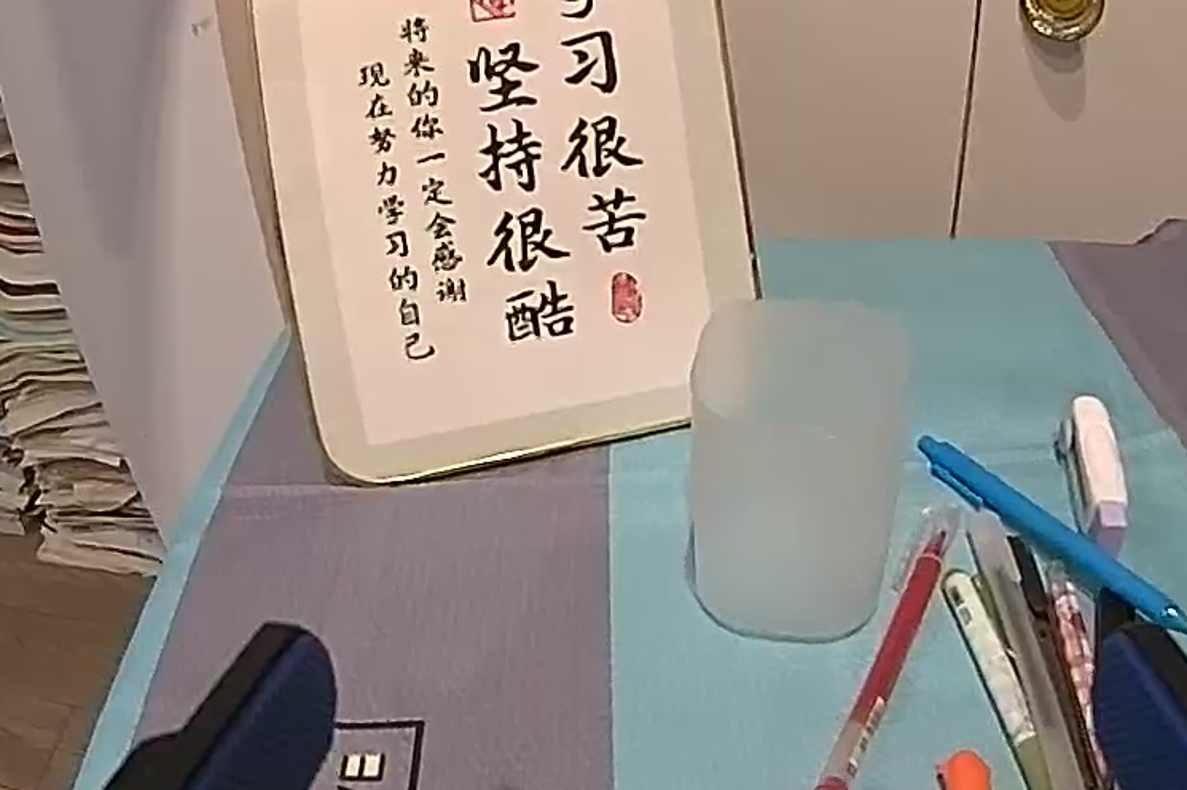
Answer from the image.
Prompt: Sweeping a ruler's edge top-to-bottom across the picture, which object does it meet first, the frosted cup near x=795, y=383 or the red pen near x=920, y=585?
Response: the frosted cup

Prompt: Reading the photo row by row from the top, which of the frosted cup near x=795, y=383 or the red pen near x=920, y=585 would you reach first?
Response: the frosted cup

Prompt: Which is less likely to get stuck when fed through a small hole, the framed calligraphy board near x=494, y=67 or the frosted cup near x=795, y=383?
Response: the frosted cup

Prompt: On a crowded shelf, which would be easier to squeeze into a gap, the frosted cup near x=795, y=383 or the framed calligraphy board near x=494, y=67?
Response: the frosted cup

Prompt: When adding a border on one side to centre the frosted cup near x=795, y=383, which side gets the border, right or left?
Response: right

